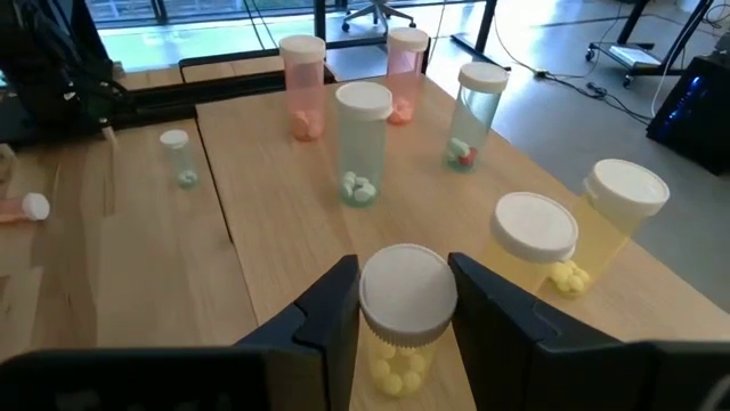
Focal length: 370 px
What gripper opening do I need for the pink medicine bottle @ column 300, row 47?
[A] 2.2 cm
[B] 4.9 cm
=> A
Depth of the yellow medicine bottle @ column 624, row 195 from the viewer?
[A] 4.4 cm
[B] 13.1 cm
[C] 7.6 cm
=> B
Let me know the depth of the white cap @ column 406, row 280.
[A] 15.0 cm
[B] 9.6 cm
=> B
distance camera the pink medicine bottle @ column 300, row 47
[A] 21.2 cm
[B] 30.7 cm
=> A
